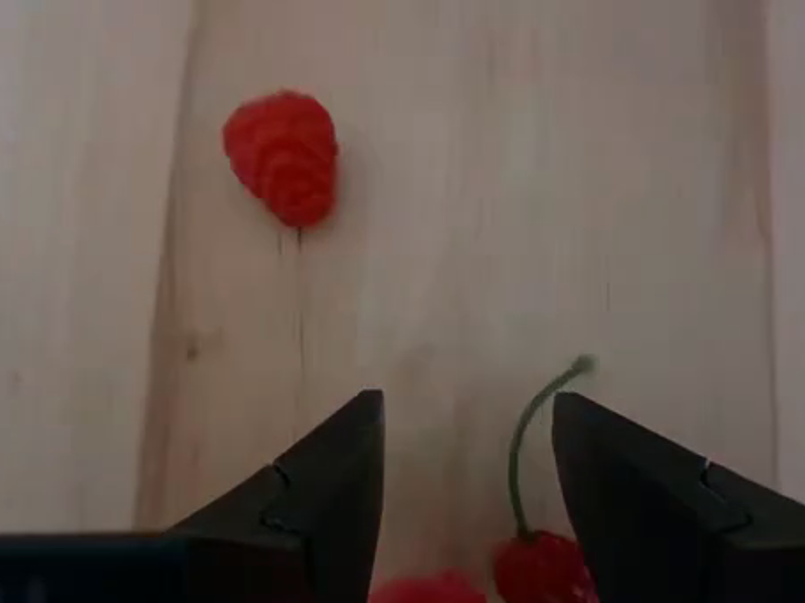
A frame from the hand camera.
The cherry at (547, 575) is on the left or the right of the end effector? Right, no doubt.
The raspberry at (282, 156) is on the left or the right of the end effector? Left, no doubt.
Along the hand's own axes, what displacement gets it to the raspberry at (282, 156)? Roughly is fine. It's 38 millimetres left, 48 millimetres up and 26 millimetres forward in the gripper's frame.
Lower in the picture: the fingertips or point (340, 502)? Point (340, 502) is lower in the picture.
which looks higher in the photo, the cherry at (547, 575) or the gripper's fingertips In the photo, the gripper's fingertips appear higher than the cherry at (547, 575).
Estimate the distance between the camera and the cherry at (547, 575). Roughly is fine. 117 millimetres from the camera.
